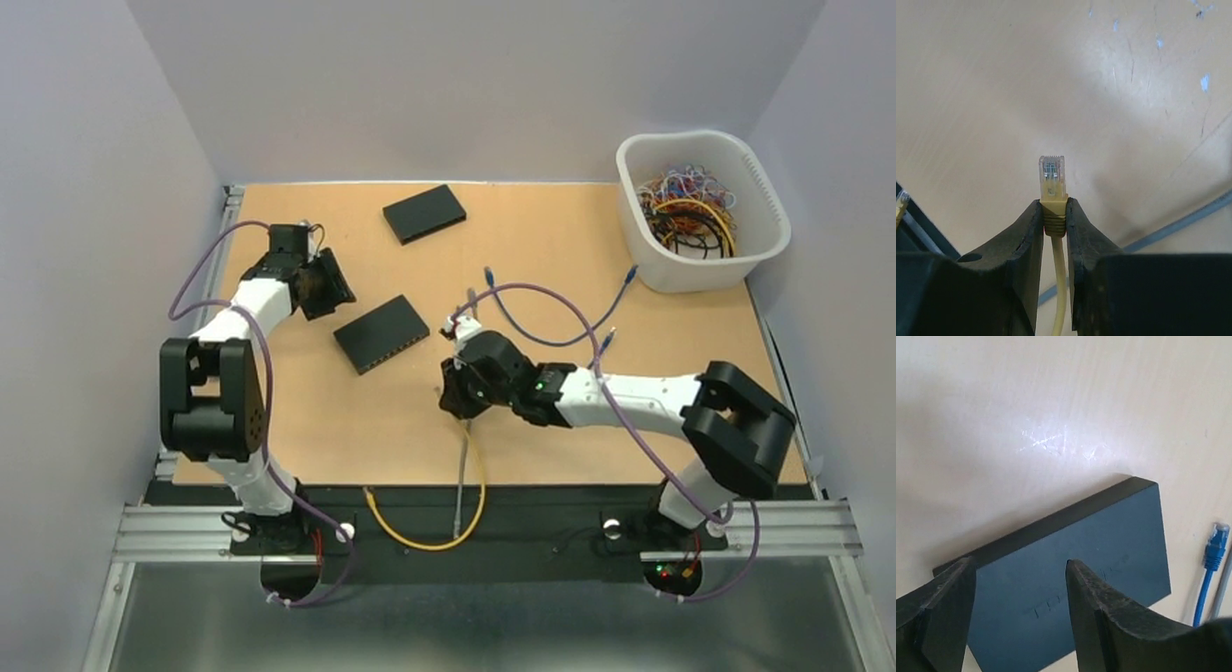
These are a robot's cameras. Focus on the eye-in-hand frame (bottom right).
### Going 2.8 cm along the direction the fingers point: short of the switch at (1098,549) still? Reply YES or NO.
YES

### Could you work out how far sideways the hand needs to shift to line up with the switch at (1098,549)?
Measured left/right from the fingertips, the switch at (1098,549) sits 5.0 cm right.

